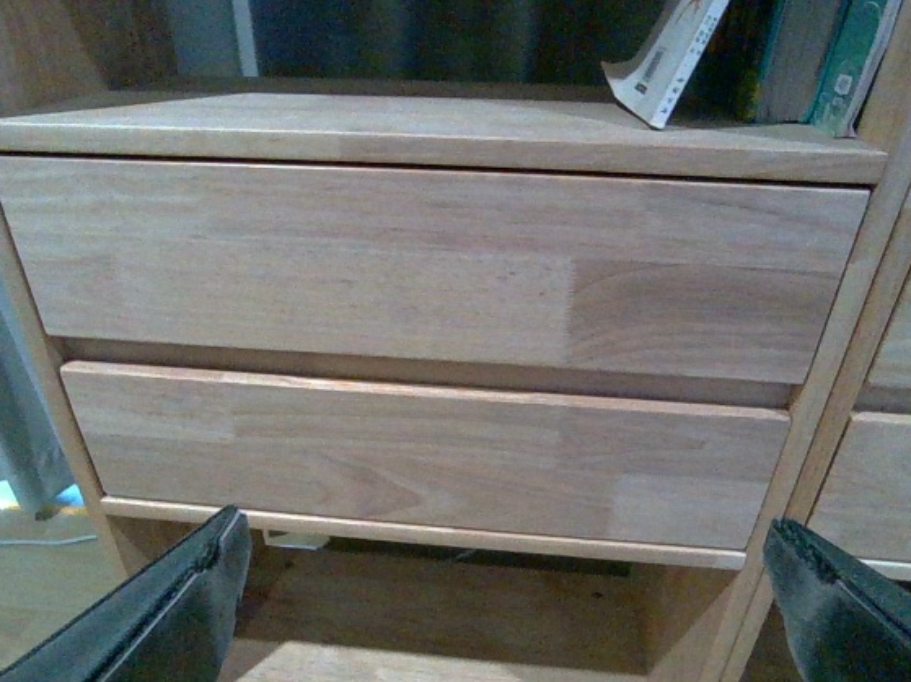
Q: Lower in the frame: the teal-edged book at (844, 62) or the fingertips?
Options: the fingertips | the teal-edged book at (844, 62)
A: the fingertips
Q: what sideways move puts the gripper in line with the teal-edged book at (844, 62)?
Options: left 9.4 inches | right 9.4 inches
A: right 9.4 inches
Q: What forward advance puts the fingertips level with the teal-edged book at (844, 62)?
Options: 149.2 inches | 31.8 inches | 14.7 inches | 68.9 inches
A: 14.7 inches
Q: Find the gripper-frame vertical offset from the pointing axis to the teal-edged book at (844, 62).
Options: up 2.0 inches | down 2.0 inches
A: up 2.0 inches
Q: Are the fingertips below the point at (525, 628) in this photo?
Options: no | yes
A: no
